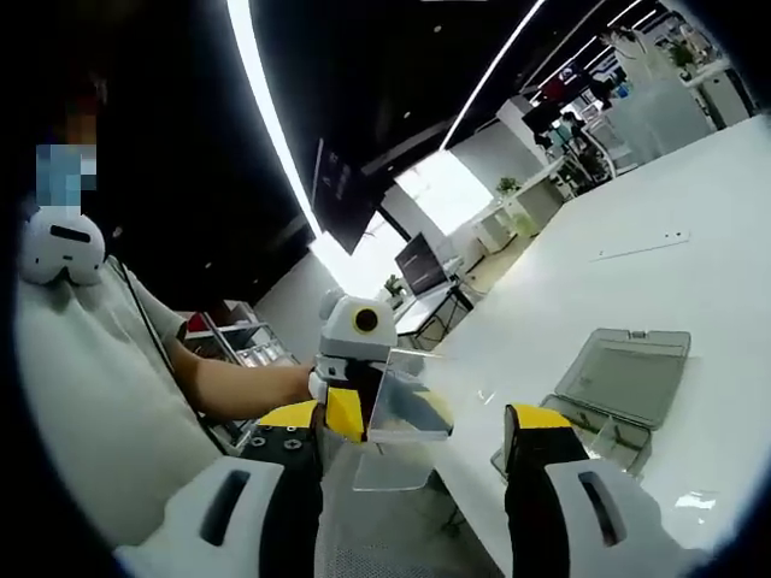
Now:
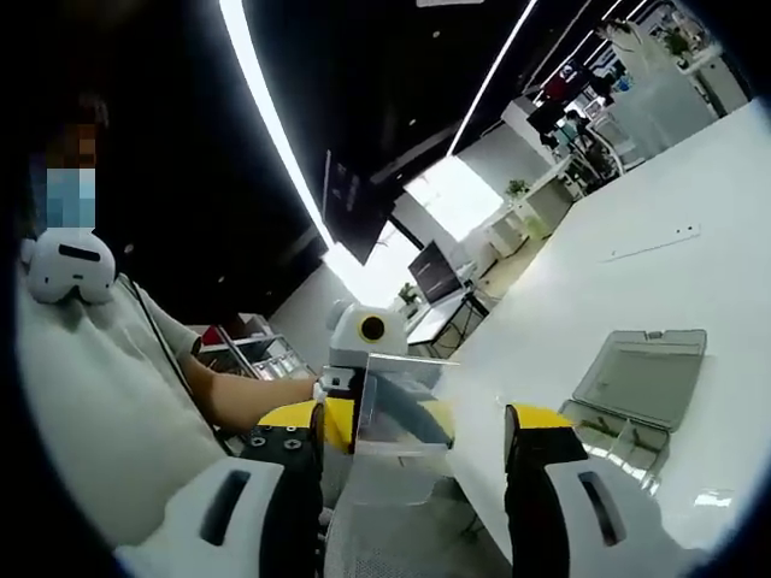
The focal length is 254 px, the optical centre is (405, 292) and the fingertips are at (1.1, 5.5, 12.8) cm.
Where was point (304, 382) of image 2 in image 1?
[288, 370]
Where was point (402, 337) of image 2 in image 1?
[393, 330]
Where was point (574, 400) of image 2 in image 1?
[555, 395]
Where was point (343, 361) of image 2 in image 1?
[335, 351]
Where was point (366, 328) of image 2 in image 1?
[360, 319]
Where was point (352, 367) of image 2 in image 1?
[344, 357]
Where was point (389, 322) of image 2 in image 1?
[382, 314]
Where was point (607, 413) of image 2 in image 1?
[589, 409]
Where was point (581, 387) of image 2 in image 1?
[563, 382]
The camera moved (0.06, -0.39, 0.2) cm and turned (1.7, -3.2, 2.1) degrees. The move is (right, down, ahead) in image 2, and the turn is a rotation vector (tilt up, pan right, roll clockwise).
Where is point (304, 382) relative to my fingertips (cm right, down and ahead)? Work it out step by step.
Same point in image 1: (288, 370)
Lens distortion: too large to triangulate
Depth by eye ≈ 30.1 cm
Right of the camera ≈ -13.4 cm
Down from the camera ≈ 11.9 cm
From the fingertips = (right, down, depth) − fingertips = (-13.4, 11.9, 30.1) − (1.1, 5.5, 12.8) = (-14.5, 6.4, 17.3) cm
Would the fingertips close on that exact spot? no
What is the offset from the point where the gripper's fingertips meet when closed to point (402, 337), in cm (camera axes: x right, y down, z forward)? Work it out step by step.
Same point in image 1: (393, 330)
Lens distortion: small
Without the rotation = (393, 330) rotated by (-1.7, 3.2, -2.1) degrees = (409, 338)
Parallax in x = 409 − 402 = 7 px, too small to triangulate
Depth by eye ≈ 24.5 cm
Right of the camera = (x − centre x) × depth / focal length = (402 − 405) × 24.5 / 254 = -0.3 cm
Down from the camera = (y − centre y) × depth / focal length = (337 − 292) × 24.5 / 254 = 4.3 cm
From the fingertips = (right, down, depth) − fingertips = (-0.3, 4.3, 24.5) − (1.1, 5.5, 12.8) = (-1.4, -1.2, 11.7) cm
Would the fingertips close on that exact spot? no
